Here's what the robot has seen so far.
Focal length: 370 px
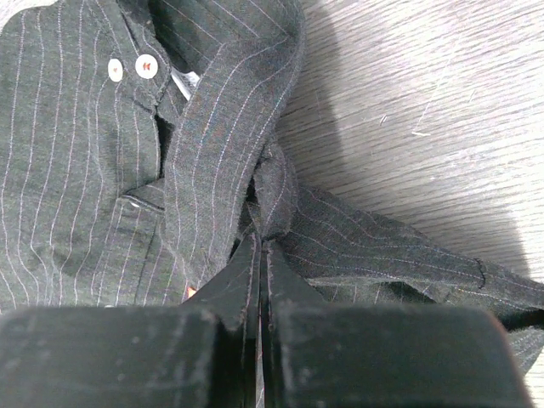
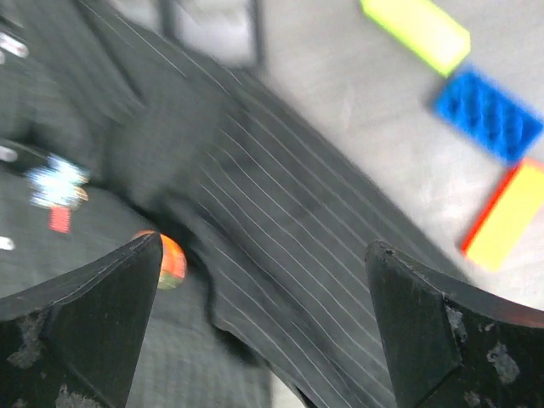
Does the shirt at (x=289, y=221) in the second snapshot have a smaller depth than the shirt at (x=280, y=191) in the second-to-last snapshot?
no

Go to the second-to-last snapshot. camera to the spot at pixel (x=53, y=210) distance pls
around 23.1 cm

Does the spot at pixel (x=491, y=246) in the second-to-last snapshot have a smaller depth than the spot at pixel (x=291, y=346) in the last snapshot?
yes

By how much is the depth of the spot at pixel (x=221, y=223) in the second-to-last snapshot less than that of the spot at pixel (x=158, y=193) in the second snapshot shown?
13.6 cm

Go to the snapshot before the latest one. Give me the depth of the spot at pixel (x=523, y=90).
around 16.0 cm

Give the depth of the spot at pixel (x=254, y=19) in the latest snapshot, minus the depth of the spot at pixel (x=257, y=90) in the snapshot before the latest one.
11.6 cm

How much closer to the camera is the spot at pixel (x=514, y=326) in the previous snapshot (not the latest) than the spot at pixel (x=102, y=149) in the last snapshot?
14.0 cm

